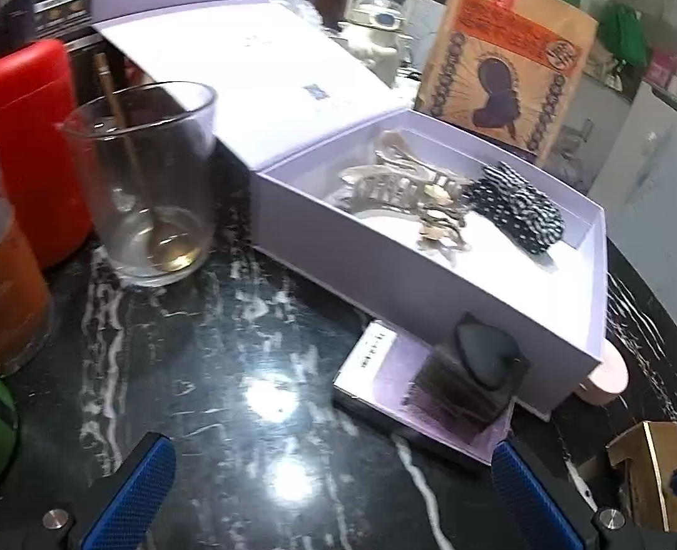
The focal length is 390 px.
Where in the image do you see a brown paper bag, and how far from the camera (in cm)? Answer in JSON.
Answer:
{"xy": [508, 65], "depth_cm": 32.5}

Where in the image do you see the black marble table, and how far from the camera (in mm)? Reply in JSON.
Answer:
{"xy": [239, 465], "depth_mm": 155}

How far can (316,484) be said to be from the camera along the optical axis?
154 millimetres

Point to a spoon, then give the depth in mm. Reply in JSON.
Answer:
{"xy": [175, 255], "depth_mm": 213}

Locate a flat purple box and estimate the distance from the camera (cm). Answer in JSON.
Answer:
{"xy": [376, 368], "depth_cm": 18.6}

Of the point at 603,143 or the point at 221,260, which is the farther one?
the point at 603,143

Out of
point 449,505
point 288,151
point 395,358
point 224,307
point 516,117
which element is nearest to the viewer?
point 449,505

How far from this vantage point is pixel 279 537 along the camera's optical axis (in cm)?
13.3

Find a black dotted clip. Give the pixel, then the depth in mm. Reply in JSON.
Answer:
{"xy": [517, 209], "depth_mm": 301}

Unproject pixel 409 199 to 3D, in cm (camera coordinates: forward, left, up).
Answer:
(30.5, -5.7, 6.2)

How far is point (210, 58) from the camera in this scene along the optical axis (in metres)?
0.256

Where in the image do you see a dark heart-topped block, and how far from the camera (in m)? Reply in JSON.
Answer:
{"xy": [483, 362], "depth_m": 0.157}

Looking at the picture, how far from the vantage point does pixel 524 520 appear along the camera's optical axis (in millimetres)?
76

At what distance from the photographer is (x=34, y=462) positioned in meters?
0.129

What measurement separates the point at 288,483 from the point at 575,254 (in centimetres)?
33.1

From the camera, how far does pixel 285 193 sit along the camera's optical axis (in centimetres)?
21.9

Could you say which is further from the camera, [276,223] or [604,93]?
[604,93]

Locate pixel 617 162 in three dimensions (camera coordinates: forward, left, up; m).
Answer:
(1.375, -1.274, 0.563)

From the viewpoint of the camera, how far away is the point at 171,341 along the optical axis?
19.7 cm

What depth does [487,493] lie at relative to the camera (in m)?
0.158

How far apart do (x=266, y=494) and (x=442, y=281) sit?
13.3cm

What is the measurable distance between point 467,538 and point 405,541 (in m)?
0.031

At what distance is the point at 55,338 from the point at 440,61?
1.322 feet
